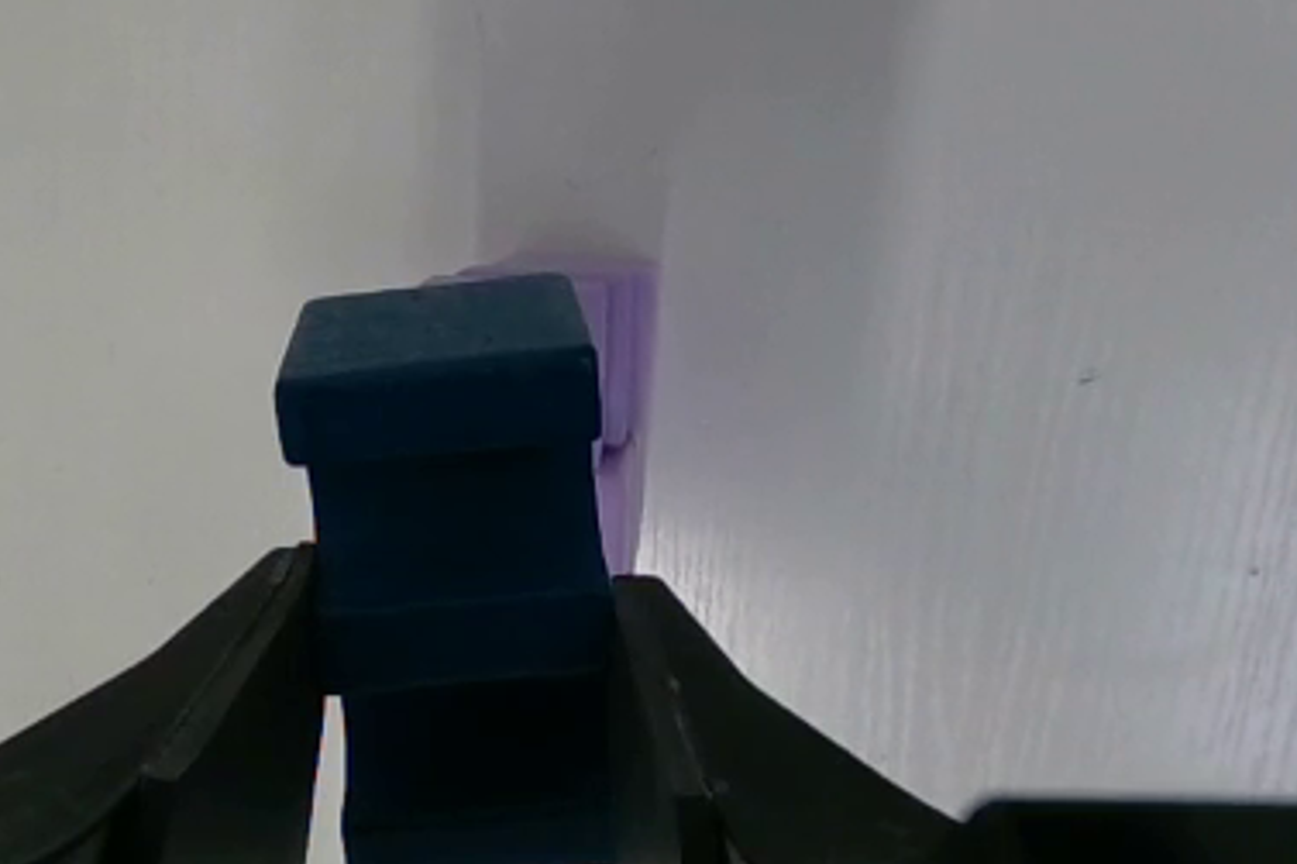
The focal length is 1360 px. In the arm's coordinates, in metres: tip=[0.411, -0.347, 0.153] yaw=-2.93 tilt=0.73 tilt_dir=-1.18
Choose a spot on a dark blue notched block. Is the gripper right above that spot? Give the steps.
Dark blue notched block: at (438, 366)
Going straight down, the gripper lands at: (464, 597)
Error right in the picture ≈ 0.002 m
Error up in the picture ≈ 0.027 m
Picture right, in the arm's axes = (cos(yaw), sin(yaw)) = (cos(-2.93), sin(-2.93)) = (-0.978, -0.210)
Picture up, in the arm's axes = (-sin(yaw), cos(yaw)) = (0.210, -0.978)
Move = error right × picture right + error up × picture up = 0.002 × (-0.978, -0.210) + 0.027 × (0.210, -0.978) = (0.004, -0.027) m
Goal = tip + move = (0.411, -0.347) + (0.004, -0.027) = (0.415, -0.374) m
Length of the move = √(0.004² + (-0.027)²) = 0.027 m
Lined up (within 0.02 m)? 0.027 ≥ 0.02, so no
